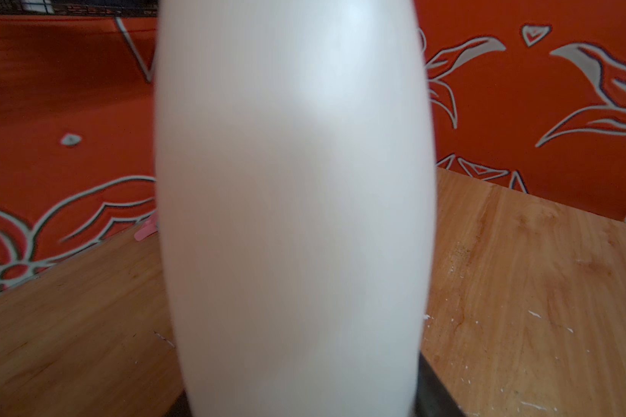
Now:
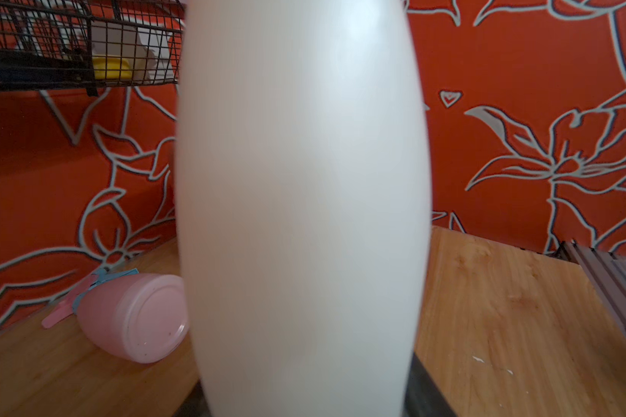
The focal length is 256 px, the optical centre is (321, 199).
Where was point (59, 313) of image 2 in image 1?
[146, 230]
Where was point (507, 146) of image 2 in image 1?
[601, 94]
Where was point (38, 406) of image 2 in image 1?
[139, 296]
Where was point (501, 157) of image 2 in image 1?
[590, 107]
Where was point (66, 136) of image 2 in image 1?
[142, 73]
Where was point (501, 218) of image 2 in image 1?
[575, 180]
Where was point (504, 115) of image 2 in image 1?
[605, 55]
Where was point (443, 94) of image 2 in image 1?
[526, 29]
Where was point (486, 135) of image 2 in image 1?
[575, 80]
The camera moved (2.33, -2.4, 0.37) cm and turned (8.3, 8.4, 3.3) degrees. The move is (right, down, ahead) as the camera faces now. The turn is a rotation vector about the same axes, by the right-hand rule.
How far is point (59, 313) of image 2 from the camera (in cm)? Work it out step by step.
Same point in image 1: (146, 230)
Lens distortion: small, but non-square pixels can throw off triangulation
Estimated depth ≈ 32.9 cm
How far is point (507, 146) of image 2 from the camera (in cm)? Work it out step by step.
Same point in image 1: (601, 94)
Lens distortion: small, but non-square pixels can throw off triangulation
Estimated depth ≈ 52.9 cm
